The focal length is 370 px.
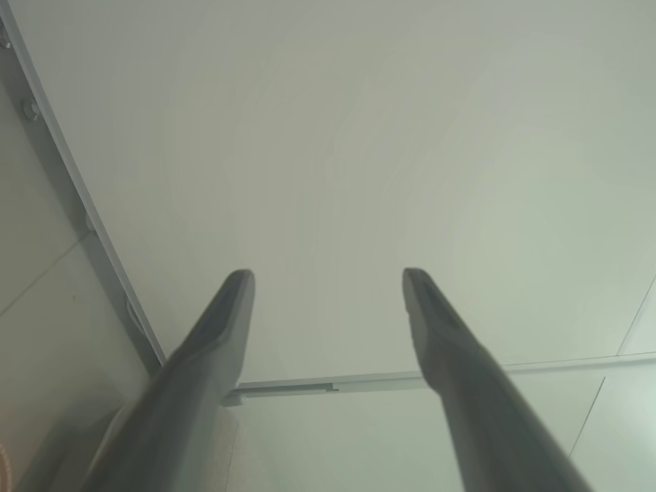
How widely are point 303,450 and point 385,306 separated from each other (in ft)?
2.086

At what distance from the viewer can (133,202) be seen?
0.708m

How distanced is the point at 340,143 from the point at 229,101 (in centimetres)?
19.6

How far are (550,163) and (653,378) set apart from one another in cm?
77.1

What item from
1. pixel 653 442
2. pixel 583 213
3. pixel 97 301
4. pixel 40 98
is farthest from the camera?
pixel 653 442

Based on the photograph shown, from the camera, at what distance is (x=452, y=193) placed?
0.701 m

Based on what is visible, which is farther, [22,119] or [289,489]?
[289,489]

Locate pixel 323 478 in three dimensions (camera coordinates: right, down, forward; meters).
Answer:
(-0.016, 0.801, 1.252)

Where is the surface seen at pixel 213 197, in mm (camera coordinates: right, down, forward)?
(-215, -90, 706)

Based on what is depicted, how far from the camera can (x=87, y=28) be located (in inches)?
21.77

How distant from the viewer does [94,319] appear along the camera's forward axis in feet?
2.645

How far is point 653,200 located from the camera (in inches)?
27.08

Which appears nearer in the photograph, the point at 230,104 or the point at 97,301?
the point at 230,104

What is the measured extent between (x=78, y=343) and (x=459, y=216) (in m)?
0.806

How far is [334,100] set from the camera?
0.613 metres

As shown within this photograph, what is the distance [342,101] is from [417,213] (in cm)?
25.6

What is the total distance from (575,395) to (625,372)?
0.467ft

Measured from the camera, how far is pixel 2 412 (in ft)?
1.835

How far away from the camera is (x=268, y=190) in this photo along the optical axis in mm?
698

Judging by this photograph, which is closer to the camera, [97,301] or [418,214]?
[418,214]

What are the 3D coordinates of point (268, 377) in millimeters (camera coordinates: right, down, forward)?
(-157, 355, 995)

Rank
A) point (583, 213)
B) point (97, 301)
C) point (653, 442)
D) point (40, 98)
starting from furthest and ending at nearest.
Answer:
point (653, 442) → point (97, 301) → point (583, 213) → point (40, 98)

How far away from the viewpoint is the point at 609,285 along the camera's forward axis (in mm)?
801
